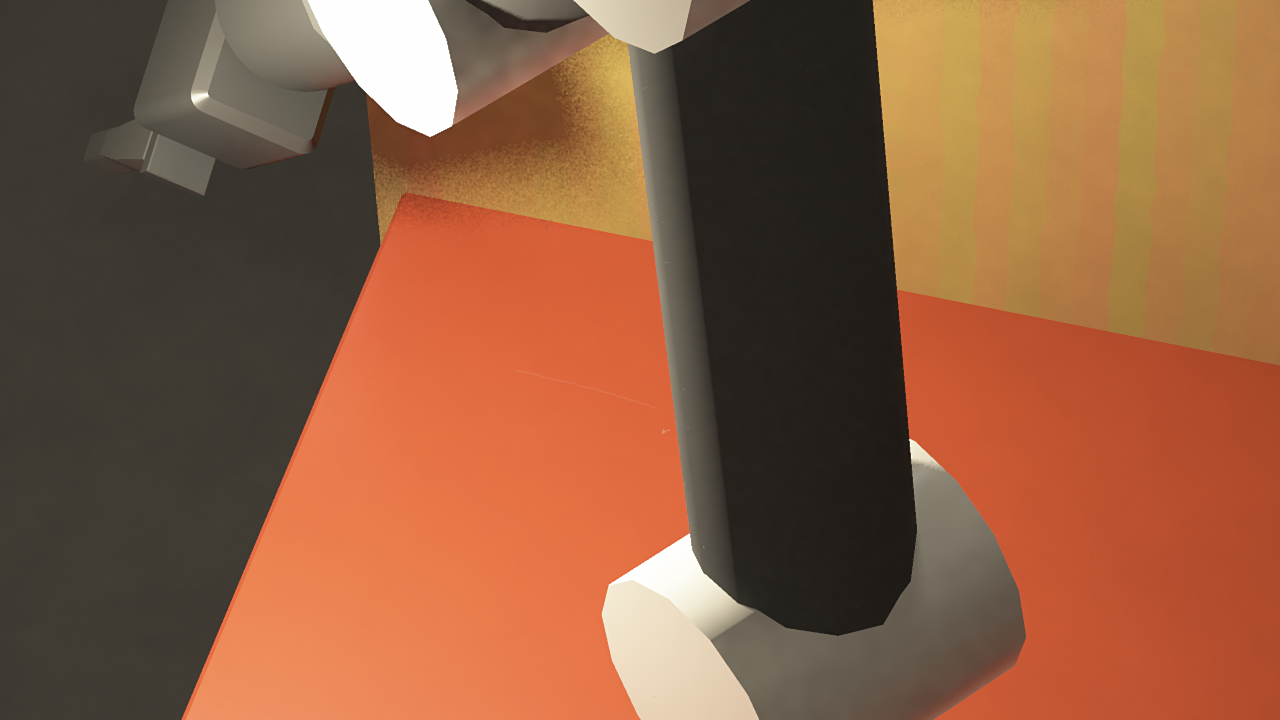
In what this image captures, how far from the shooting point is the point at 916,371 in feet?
6.398

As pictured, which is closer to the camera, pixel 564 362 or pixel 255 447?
pixel 564 362

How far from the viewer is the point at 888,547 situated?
1.601 metres

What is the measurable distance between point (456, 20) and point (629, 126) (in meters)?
0.351

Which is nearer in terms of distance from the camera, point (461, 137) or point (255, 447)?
point (461, 137)

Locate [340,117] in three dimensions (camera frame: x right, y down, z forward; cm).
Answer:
(-16.0, -12.9, 296.4)

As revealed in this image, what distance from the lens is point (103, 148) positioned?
1851 millimetres

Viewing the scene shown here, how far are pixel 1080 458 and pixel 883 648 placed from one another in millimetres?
319

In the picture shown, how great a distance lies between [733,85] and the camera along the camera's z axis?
4.782 feet

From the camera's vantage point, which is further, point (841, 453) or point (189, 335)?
point (189, 335)

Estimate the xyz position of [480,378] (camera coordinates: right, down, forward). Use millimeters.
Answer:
(-56, 7, 1953)

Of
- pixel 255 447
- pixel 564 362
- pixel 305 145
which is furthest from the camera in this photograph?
pixel 255 447

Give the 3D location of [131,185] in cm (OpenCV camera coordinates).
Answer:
(-26.9, -9.2, 293.7)

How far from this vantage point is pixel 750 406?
1.545 m

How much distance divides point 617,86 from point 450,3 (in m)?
0.338

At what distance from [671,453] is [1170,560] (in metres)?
0.177

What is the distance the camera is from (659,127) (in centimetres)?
148.6

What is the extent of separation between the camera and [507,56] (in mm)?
1618

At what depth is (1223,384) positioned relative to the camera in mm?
1942

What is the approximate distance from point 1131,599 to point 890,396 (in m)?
0.339

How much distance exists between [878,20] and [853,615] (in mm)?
324

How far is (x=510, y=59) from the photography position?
1.620m

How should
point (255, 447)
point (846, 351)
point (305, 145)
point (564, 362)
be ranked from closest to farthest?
point (846, 351), point (305, 145), point (564, 362), point (255, 447)
